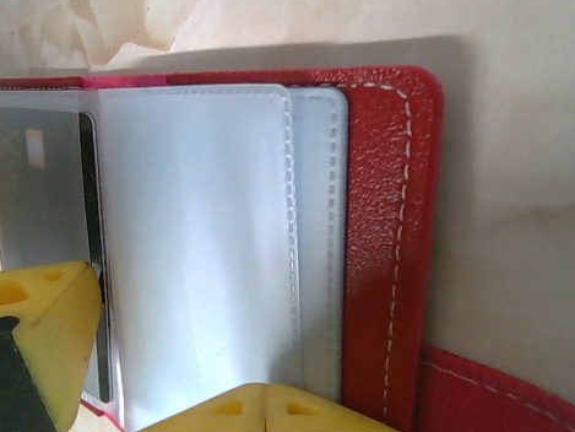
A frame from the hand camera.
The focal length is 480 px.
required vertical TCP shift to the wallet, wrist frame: 1.7 in up
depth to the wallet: 3.2 in
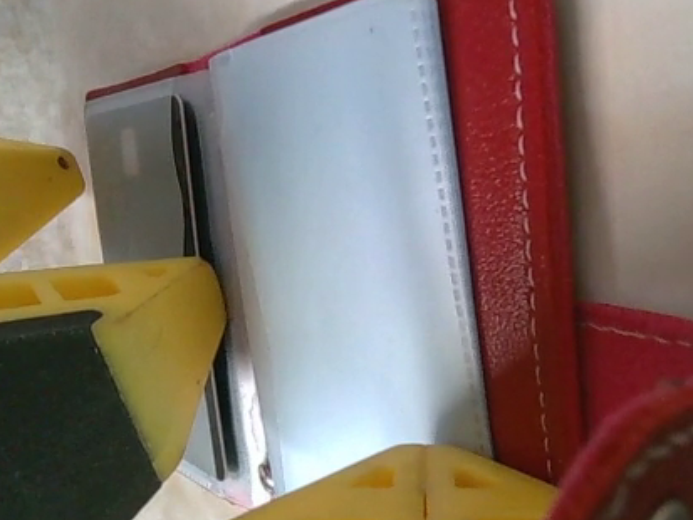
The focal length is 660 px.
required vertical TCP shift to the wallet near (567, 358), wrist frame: 1.1 in up
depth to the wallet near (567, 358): 2.9 in
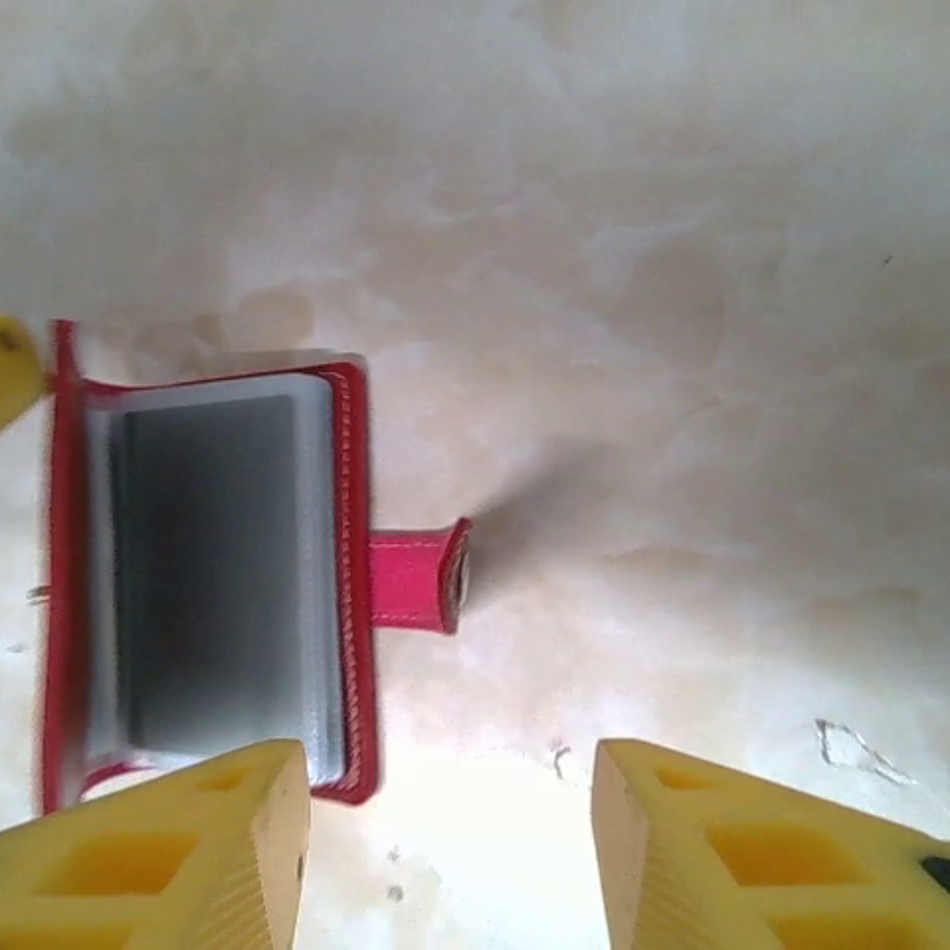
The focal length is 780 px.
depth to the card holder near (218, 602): 7.6 in
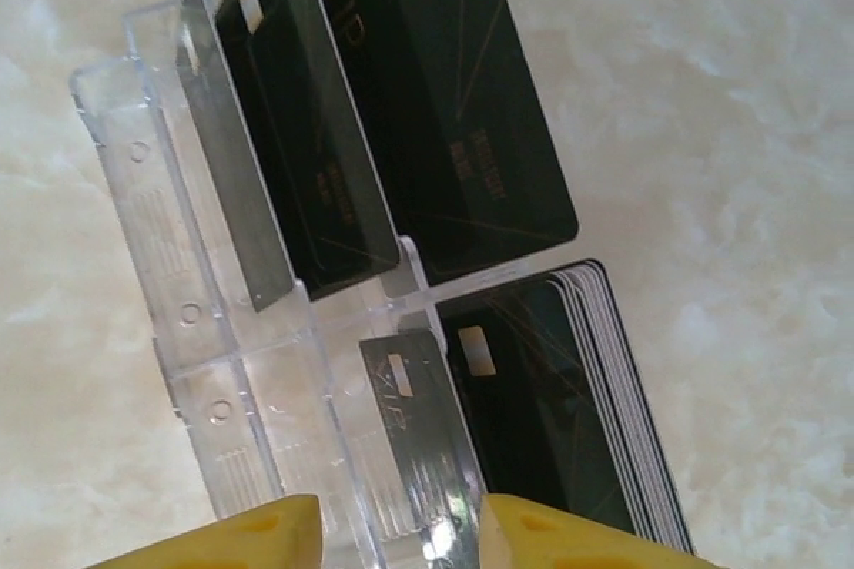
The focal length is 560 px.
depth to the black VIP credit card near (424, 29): 4.7 in
